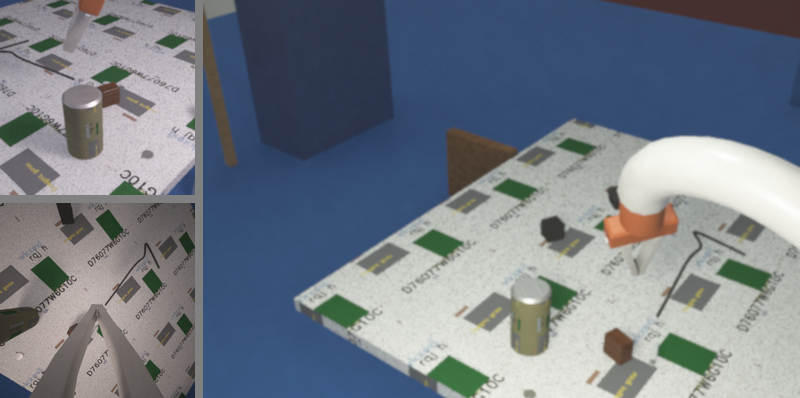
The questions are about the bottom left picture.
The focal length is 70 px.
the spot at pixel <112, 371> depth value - 0.255 metres.
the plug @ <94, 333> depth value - 0.227 metres.
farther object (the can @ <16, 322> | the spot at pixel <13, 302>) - The spot at pixel <13, 302>.
